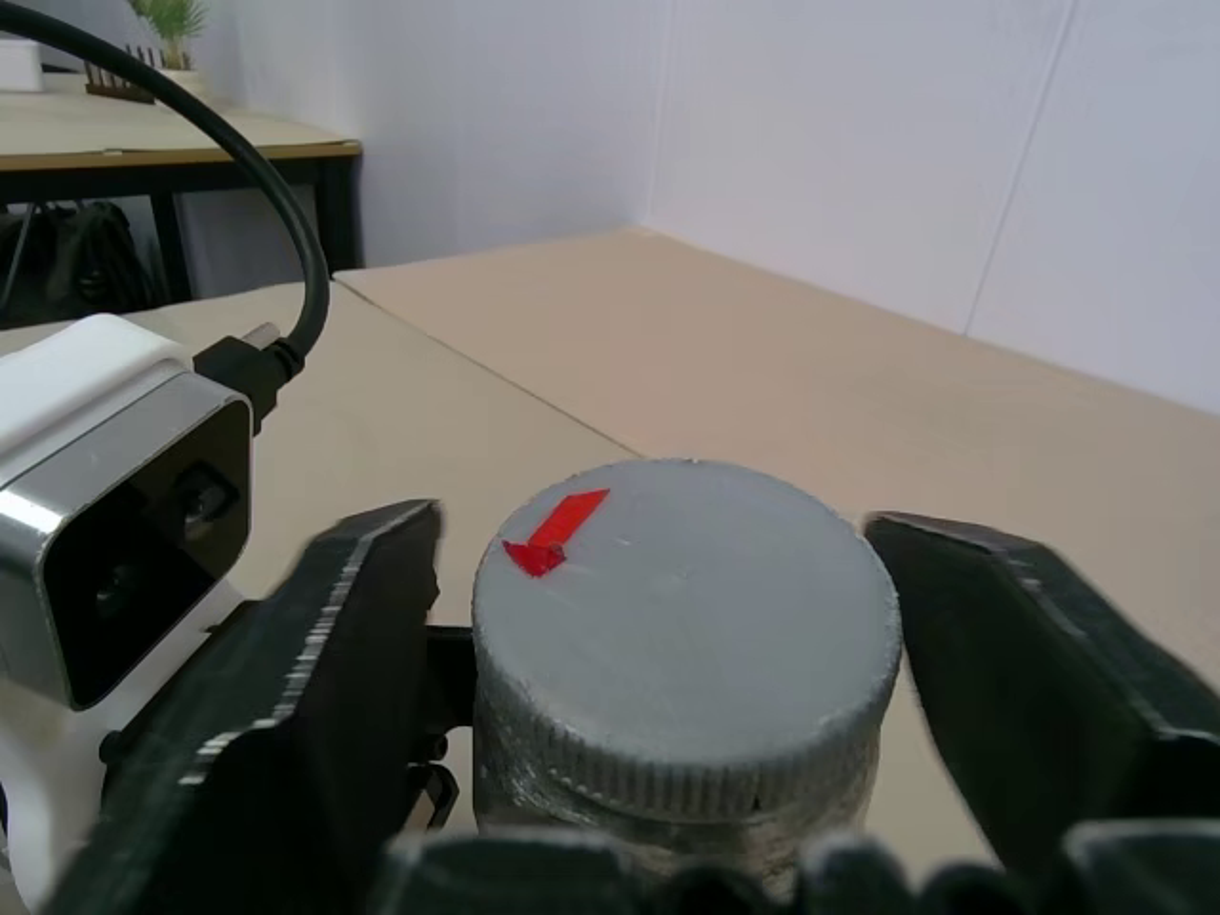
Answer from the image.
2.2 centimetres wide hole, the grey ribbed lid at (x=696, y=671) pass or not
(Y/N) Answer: N
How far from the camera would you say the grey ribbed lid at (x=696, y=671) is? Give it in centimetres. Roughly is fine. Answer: 7 centimetres
